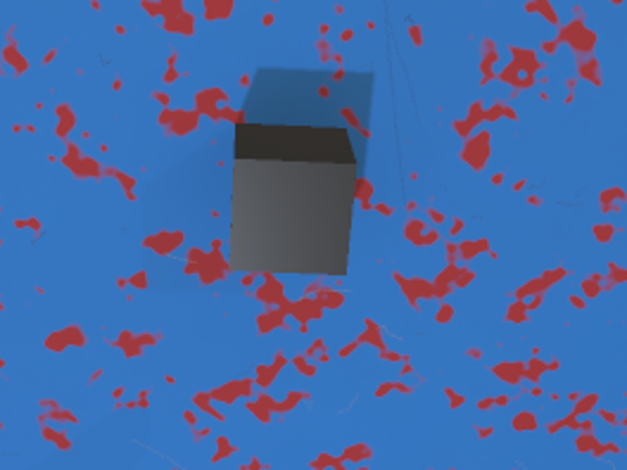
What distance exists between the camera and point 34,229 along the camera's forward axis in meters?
0.19

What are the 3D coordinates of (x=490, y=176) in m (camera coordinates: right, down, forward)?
(0.033, -0.011, 0.190)

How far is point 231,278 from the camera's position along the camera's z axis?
19.5 centimetres

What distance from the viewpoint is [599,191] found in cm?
19.3

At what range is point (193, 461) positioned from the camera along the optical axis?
0.694 feet

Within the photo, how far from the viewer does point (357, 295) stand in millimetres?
198

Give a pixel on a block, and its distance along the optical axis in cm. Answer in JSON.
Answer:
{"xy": [290, 200], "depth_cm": 16.8}

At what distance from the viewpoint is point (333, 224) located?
0.558ft

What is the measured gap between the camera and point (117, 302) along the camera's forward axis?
196 millimetres

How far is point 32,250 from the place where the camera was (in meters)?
0.19
